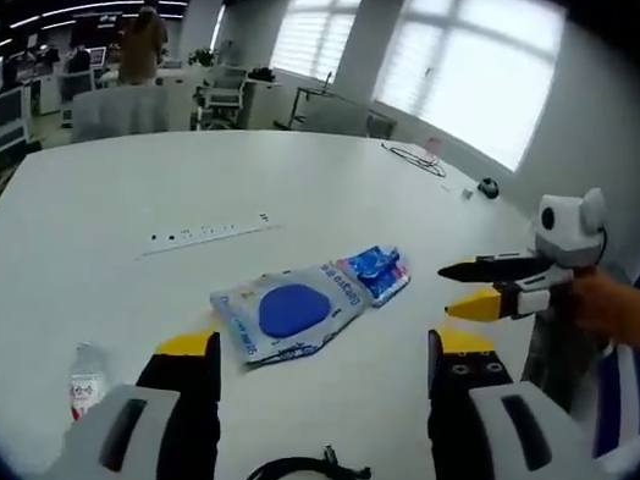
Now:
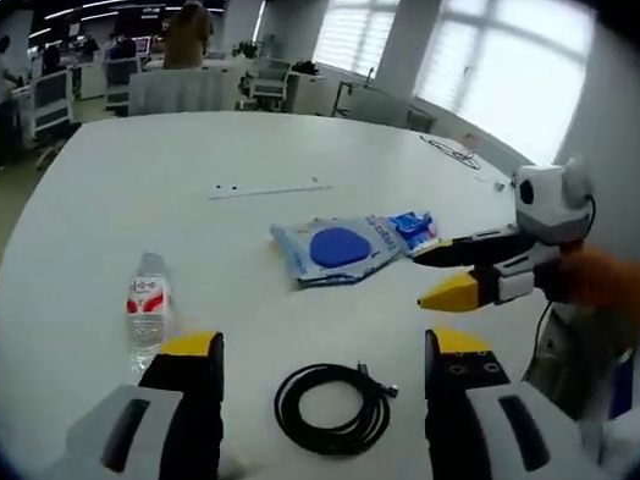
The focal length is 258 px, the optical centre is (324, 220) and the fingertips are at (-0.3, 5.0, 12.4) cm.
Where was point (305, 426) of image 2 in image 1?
out of view
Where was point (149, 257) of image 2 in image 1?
[84, 348]
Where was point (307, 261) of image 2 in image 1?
[255, 334]
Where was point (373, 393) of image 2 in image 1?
[344, 479]
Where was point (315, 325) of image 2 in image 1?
[272, 411]
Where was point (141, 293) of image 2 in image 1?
[80, 400]
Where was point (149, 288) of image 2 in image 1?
[87, 394]
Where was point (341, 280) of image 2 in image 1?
[297, 353]
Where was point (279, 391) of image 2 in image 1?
out of view
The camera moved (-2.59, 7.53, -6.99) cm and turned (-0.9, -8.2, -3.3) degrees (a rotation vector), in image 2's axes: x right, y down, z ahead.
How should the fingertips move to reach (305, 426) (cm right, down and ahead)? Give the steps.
Match in image 1: out of view, so can't triangulate
Estimated depth ≈ 19.2 cm
Right of the camera ≈ -1.8 cm
Down from the camera ≈ 20.1 cm
From the fingertips = (right, down, depth) − fingertips = (-1.8, 20.1, 19.2) − (-0.3, 5.0, 12.4) = (-1.5, 15.1, 6.8) cm
If I closed now, would that point be between the fingertips? no
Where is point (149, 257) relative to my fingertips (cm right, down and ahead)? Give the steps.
Match in image 1: (84, 348)
Lens distortion: too large to triangulate
Estimated depth ≈ 25.9 cm
Right of the camera ≈ -21.3 cm
Down from the camera ≈ 4.4 cm
From the fingertips = (right, down, depth) − fingertips = (-21.3, 4.4, 25.9) − (-0.3, 5.0, 12.4) = (-21.0, -0.6, 13.5) cm
If I closed now, would that point be between the fingertips? no
